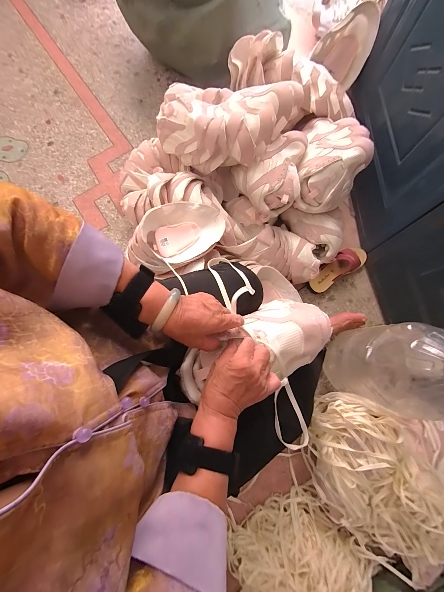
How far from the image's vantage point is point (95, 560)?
170 mm

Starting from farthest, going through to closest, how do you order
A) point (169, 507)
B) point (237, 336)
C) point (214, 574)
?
point (237, 336) > point (169, 507) > point (214, 574)

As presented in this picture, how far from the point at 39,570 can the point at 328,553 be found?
74.4 cm

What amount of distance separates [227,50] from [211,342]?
37.27 inches

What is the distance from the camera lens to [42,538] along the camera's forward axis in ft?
0.493

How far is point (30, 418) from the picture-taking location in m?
0.151

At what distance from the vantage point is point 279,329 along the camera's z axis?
0.388 metres

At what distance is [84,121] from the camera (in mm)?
979

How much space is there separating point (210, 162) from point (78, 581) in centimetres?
76.3

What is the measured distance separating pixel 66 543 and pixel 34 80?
1.551 metres

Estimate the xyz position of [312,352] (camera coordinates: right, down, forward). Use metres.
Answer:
(0.146, 0.092, 0.385)

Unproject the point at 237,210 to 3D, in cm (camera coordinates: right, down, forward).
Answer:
(5.1, -28.0, 78.5)

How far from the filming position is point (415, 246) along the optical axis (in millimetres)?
621

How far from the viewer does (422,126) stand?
58.3 cm

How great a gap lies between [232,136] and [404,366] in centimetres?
64.3

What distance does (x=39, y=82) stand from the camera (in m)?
1.019

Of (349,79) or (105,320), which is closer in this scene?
(105,320)

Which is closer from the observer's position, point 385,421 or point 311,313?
point 311,313

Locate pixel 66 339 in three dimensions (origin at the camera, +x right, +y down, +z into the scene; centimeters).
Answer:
(-14.7, 4.1, 22.6)

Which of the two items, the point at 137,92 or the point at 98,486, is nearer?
the point at 98,486

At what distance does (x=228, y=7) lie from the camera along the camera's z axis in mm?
674

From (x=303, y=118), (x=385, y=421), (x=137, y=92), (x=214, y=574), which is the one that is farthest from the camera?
(x=137, y=92)

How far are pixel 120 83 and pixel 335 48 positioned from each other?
853 millimetres
